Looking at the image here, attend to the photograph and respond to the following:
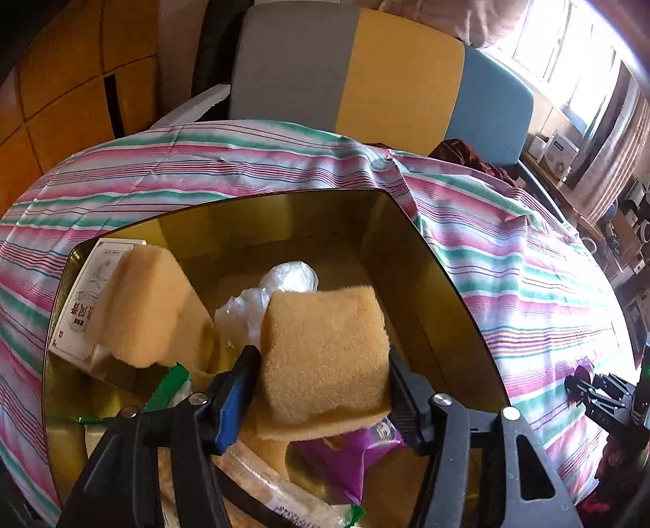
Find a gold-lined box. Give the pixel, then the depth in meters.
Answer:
(427, 260), 0.167 meters

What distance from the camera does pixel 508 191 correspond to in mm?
350

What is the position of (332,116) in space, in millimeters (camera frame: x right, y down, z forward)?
(43, -547, 687)

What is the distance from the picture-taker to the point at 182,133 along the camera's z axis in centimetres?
29.2

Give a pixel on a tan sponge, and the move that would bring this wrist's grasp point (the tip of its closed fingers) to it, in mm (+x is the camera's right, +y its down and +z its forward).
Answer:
[325, 353], offset (3, -6, -33)

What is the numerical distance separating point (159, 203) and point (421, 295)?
0.279 m

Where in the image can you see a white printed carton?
(87, 297)

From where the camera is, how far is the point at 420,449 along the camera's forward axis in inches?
2.34

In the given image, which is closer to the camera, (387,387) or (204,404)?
(204,404)

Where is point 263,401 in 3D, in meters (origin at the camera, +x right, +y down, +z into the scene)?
(-0.022, 0.047, 0.091)

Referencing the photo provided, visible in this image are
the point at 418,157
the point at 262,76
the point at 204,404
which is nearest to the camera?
the point at 204,404

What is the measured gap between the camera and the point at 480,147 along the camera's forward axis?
27.02 inches

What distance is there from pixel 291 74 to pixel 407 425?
892 mm

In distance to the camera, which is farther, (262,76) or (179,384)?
(262,76)

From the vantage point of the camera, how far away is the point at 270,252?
0.685 feet

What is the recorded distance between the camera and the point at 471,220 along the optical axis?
29.6 cm

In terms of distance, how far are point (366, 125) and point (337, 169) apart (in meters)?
0.574

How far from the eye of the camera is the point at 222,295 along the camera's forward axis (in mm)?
182

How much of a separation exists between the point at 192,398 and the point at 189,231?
14.1cm

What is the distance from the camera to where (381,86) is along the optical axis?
0.596 meters
